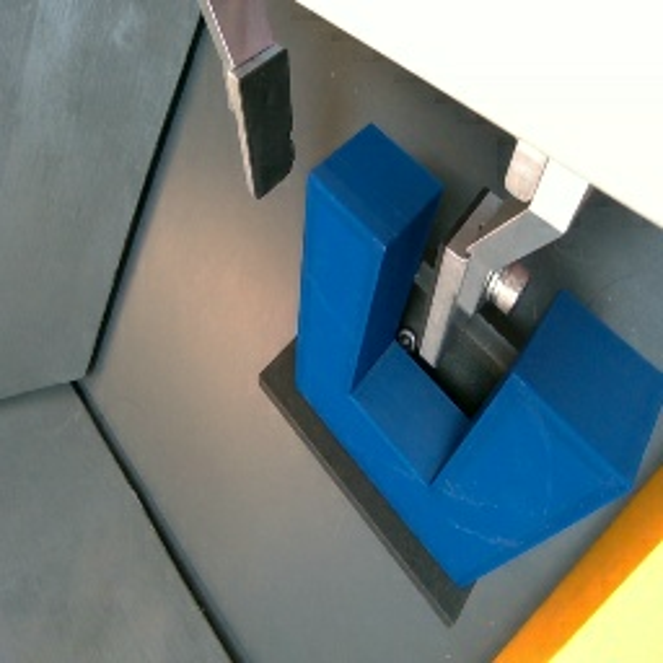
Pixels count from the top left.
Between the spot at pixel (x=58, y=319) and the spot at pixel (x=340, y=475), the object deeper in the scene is the spot at pixel (x=58, y=319).
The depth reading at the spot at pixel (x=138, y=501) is 301 millimetres.
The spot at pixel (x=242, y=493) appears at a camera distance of 260 millimetres.
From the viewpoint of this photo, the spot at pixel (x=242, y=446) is 258 millimetres away.
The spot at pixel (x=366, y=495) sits 182 millimetres from the camera.
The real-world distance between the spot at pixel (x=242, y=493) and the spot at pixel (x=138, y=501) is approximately 97 millimetres.
